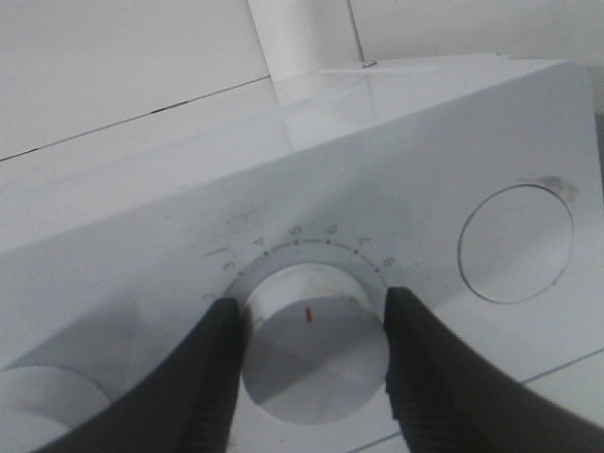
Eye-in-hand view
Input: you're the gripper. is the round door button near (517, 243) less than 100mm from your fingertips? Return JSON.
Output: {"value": true}
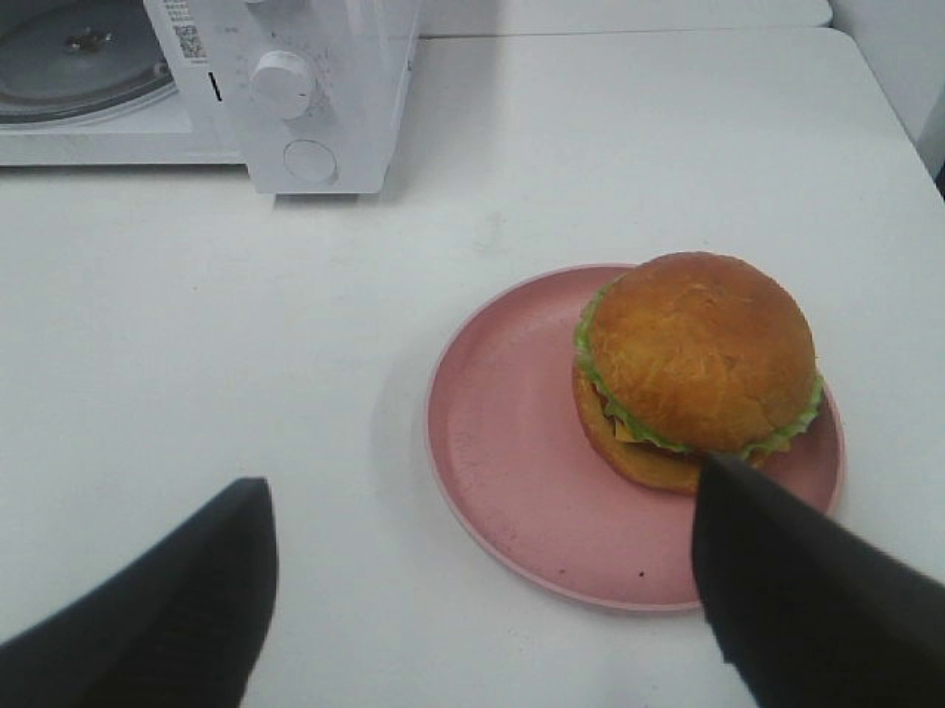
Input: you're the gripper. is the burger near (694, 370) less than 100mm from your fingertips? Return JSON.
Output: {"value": false}
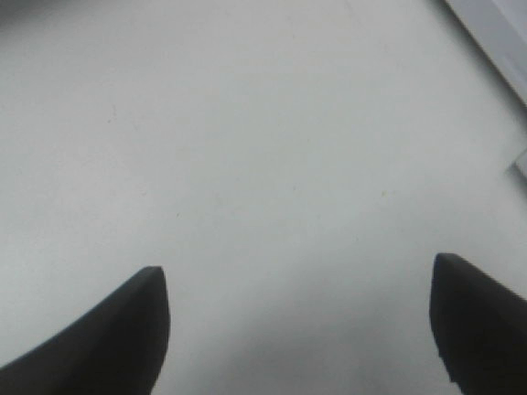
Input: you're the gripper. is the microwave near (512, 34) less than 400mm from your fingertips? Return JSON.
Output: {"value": true}
